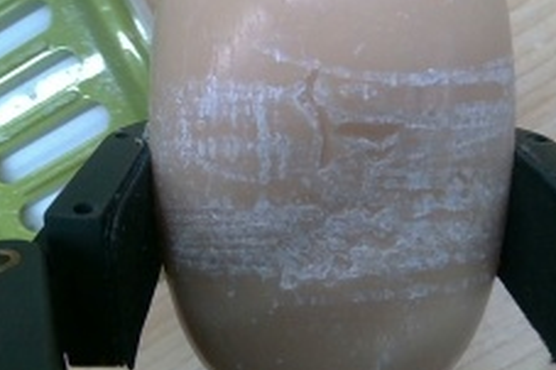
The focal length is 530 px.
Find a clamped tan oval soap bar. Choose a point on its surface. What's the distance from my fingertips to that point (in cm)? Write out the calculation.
Where the fingertips would meet: pixel (317, 161), depth ≈ 11.2 cm
Clamped tan oval soap bar: pixel (331, 96), depth ≈ 7.0 cm
Ahead = object depth - fingertip depth = 7.0 - 11.2 = -4.2 cm
Right of the fingertips ≈ -0.2 cm
Down from the fingertips ≈ -0.9 cm
Distance = sqrt(ahead^2 + right^2 + down^2) = sqrt((-4.2)^2 + (-0.2)^2 + (-0.9)^2) = 4.3 cm
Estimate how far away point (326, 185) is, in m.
0.073
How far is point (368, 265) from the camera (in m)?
0.076
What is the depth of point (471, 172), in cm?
7.6
